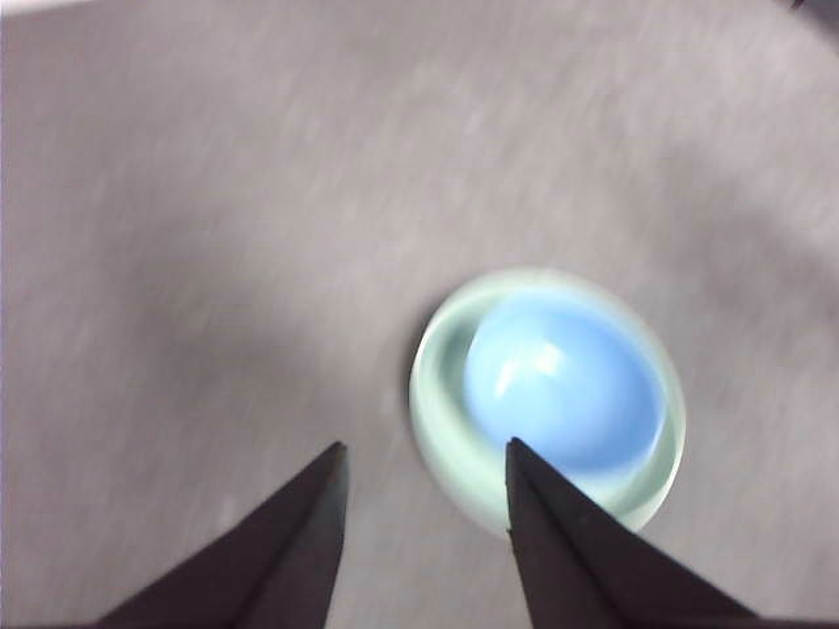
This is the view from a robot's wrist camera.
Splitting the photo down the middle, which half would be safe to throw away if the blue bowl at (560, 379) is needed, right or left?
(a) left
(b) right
a
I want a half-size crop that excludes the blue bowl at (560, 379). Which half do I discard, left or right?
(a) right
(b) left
a
